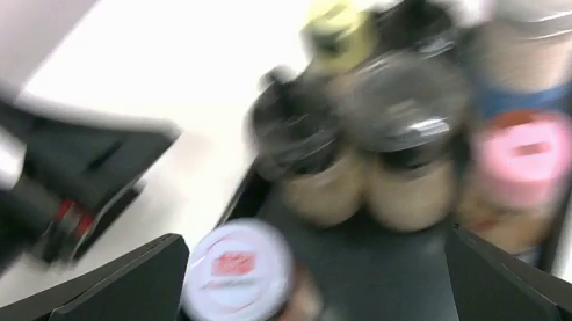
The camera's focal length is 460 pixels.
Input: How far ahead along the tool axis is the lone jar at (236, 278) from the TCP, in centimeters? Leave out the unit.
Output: 4.4
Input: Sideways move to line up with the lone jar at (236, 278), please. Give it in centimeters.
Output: left 4.8
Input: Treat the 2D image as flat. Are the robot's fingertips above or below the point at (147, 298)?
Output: above
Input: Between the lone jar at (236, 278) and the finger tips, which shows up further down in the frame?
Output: the lone jar at (236, 278)
